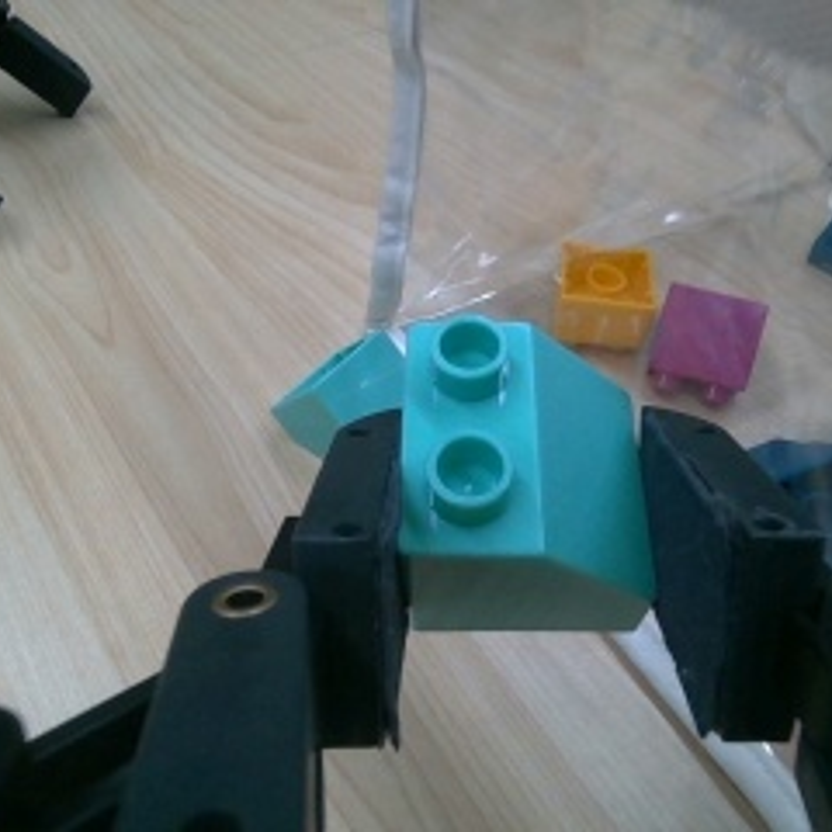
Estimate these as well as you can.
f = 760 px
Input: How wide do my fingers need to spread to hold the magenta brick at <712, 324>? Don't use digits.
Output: three centimetres
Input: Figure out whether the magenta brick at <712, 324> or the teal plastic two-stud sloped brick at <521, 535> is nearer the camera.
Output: the teal plastic two-stud sloped brick
